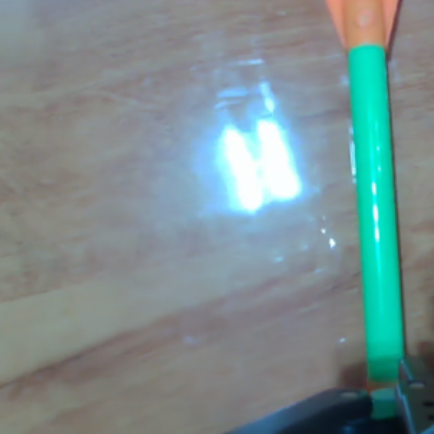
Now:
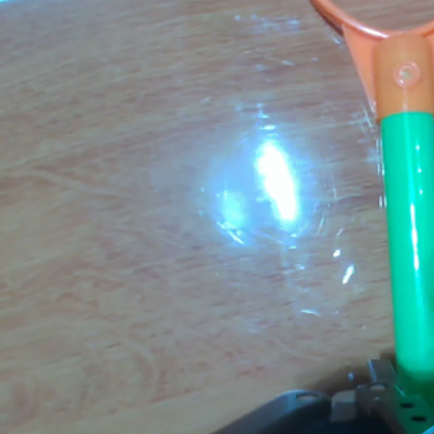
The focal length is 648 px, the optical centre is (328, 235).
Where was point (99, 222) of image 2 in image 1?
[148, 128]
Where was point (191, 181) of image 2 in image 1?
[214, 99]
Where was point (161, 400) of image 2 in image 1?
[194, 255]
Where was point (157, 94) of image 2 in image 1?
[188, 36]
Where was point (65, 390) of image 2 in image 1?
[125, 248]
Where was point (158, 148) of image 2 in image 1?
[190, 75]
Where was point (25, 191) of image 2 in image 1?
[93, 106]
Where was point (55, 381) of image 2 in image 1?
[117, 242]
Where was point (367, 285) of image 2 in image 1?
[339, 173]
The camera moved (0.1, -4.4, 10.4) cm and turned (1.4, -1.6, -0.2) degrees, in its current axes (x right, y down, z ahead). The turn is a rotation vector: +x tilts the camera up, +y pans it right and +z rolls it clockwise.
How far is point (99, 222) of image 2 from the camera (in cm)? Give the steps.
Same point in image 1: (148, 128)
Lens distortion: small
Corrected for the turn = (148, 128) rotated by (-1.4, 1.6, 0.2) degrees = (168, 144)
Parallax in y = 144 - 222 = -78 px
Pixels from centre = 144 - 235 = -91 px
Depth = (focal length * move down - pixels from centre * move ahead) / parallax = (648 * (-4.4) - (-91) * 10.4) / (-78) = (-2851.2 - (-946.4)) / (-78) = -1904.8 / (-78) = 24.4 cm
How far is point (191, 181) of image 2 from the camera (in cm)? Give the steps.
Same point in image 1: (214, 99)
Lens distortion: small
Corrected for the turn = (214, 99) rotated by (-1.4, 1.6, 0.2) degrees = (234, 116)
Parallax in y = 116 - 181 = -65 px
Pixels from centre = 116 - 235 = -119 px
Depth = (focal length * move down - pixels from centre * move ahead) / parallax = (648 * (-4.4) - (-119) * 10.4) / (-65) = (-2851.2 - (-1237.6)) / (-65) = -1613.6 / (-65) = 24.8 cm
